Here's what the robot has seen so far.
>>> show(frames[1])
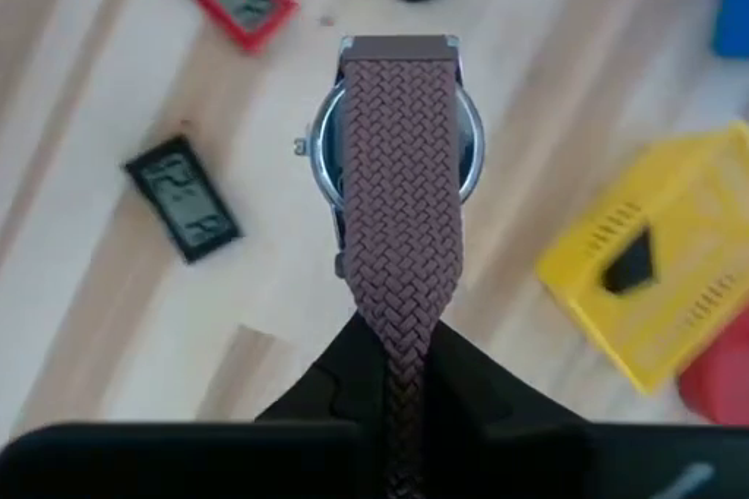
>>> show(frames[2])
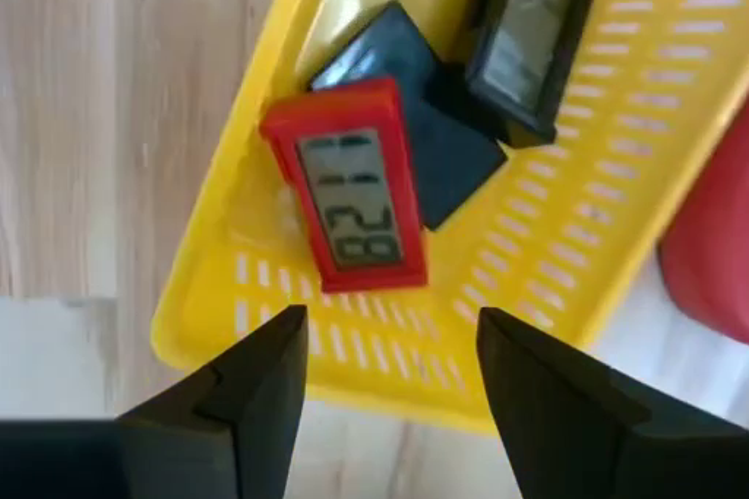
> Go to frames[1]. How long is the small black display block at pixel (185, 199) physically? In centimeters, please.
6.1 cm.
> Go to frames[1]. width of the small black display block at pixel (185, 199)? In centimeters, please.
3.0 cm.
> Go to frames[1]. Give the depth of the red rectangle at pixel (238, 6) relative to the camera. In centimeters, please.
23.4 cm.
